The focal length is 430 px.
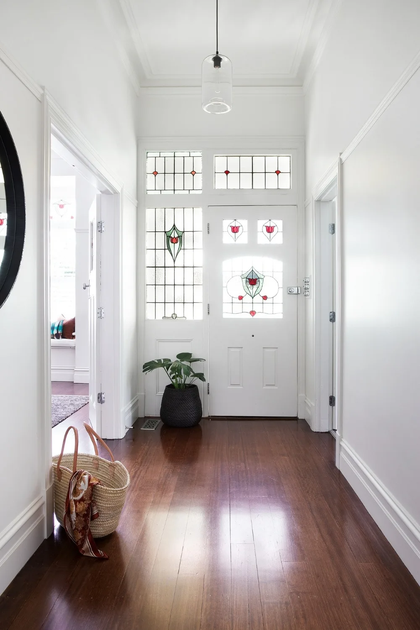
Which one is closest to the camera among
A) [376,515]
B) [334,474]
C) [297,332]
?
[376,515]

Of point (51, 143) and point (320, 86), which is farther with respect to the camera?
point (320, 86)

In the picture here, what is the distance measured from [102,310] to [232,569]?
227 cm

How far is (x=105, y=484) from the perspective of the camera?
2.28m

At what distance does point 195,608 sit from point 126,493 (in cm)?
64

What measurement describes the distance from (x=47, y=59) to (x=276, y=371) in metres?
3.11

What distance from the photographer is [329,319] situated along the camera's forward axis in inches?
145

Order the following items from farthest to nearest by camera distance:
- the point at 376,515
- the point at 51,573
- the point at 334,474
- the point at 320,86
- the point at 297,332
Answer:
the point at 297,332, the point at 320,86, the point at 334,474, the point at 376,515, the point at 51,573

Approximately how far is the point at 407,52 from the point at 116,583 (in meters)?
2.54

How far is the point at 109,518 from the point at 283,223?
3081mm

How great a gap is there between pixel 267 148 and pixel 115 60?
1.58 m

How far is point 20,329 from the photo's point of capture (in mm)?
1860

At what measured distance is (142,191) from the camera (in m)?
4.24

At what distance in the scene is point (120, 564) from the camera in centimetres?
186

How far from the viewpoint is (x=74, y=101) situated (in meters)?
2.47

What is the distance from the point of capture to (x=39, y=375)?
2061mm

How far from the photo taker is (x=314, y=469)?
2900 millimetres

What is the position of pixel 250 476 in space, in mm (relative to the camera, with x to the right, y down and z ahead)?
(262, 1055, 2812)

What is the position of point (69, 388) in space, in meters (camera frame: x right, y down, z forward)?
(-1.89, 0.98, 5.77)

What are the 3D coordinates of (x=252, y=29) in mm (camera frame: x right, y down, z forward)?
(330, -2234, 3365)

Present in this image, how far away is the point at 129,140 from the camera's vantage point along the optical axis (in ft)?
12.7

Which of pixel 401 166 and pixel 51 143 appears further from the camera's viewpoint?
pixel 51 143

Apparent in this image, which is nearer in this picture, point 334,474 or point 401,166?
point 401,166
